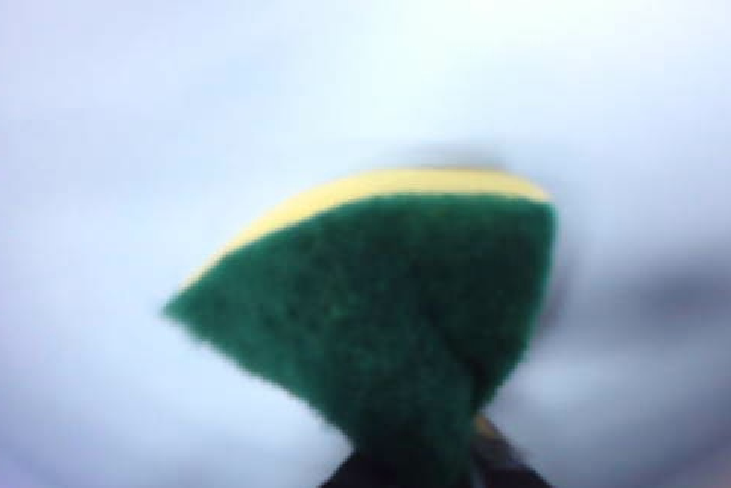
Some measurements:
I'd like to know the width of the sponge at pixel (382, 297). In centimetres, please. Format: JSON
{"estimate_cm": 5.9}

